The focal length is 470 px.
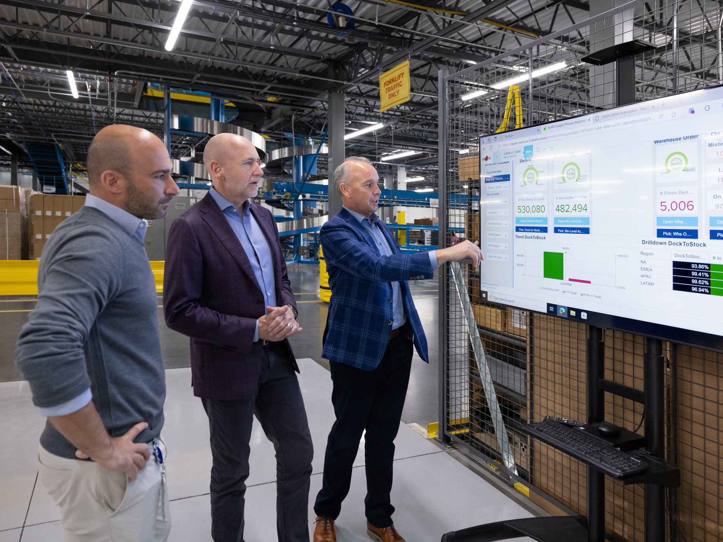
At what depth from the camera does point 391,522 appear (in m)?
2.25

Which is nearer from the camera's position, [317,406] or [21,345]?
[21,345]

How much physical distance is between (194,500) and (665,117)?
2831 millimetres

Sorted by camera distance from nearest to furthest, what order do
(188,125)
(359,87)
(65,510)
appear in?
(65,510), (188,125), (359,87)

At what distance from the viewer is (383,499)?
2.25m

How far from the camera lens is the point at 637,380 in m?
2.11

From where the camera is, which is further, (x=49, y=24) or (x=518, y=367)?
(x=49, y=24)

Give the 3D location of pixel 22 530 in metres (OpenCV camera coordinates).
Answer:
(-1.67, 1.28, 2.27)

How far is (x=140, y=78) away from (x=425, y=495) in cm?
1076

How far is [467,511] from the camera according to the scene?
8.17 ft

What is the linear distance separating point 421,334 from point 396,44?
323 inches

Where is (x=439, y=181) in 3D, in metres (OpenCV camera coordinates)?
(0.49, -0.57, 2.96)

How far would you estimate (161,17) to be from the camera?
343 inches

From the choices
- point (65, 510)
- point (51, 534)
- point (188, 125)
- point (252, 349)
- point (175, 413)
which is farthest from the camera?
point (188, 125)

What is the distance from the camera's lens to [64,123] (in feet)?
52.1

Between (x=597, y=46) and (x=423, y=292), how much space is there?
8.05m

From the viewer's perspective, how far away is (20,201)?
19.3ft

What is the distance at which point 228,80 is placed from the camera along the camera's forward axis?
10871 millimetres

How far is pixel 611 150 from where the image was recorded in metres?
1.78

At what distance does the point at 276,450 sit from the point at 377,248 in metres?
1.02

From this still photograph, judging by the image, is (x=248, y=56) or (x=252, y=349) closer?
(x=252, y=349)

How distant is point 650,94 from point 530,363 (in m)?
1.48

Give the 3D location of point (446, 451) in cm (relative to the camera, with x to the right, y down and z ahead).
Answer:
(57, 122, 317)
